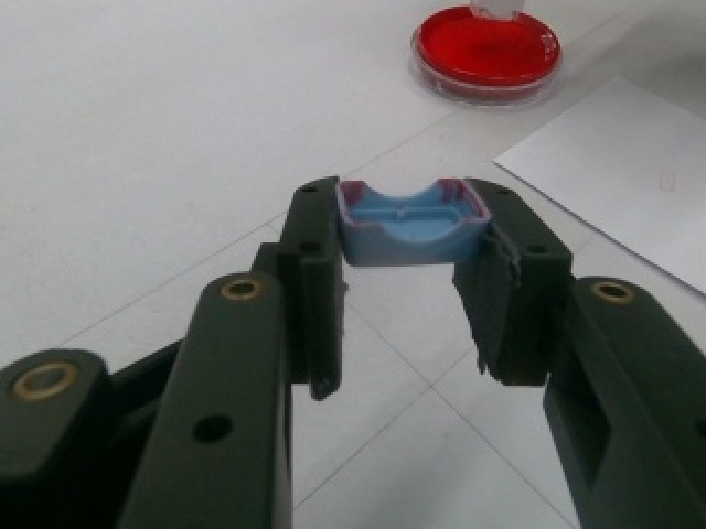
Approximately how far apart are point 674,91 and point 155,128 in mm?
269

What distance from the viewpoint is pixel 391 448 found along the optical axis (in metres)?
0.143

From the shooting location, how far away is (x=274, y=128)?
23.3 cm

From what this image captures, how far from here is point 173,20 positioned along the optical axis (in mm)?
295

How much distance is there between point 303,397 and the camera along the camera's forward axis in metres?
0.152

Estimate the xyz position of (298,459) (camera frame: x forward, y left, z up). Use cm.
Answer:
(14.1, 1.6, -5.7)

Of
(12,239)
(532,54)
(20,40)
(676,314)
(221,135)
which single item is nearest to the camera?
(676,314)

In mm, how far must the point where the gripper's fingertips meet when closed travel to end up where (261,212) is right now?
105

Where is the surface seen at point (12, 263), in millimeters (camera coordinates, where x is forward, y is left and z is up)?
(185, 129, 0)

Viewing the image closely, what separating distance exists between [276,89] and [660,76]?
0.211 metres

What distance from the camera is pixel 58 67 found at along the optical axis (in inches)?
10.45

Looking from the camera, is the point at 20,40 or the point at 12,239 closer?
the point at 12,239

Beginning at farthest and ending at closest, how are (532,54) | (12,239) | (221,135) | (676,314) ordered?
(532,54)
(221,135)
(12,239)
(676,314)

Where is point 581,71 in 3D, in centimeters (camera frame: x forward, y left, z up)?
(26.1, -12.7, 10.8)

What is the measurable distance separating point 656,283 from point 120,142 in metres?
0.238

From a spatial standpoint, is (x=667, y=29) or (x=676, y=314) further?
(x=667, y=29)

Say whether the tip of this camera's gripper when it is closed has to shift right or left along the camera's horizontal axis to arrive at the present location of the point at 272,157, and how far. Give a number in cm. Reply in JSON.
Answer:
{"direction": "left", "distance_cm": 4.5}

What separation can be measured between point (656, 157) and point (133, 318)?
0.234m

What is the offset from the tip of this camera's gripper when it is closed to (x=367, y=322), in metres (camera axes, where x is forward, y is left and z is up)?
(0.061, 0.003, -0.025)

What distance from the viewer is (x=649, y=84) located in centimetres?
25.3

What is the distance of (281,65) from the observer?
26.5cm

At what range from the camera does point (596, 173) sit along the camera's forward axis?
0.212 meters

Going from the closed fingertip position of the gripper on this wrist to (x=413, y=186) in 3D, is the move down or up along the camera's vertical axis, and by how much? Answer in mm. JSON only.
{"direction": "up", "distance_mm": 30}

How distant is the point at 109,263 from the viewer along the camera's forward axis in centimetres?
18.5

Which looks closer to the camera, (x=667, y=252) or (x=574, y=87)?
(x=667, y=252)

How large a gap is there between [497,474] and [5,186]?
0.742ft

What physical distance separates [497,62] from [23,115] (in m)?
0.239
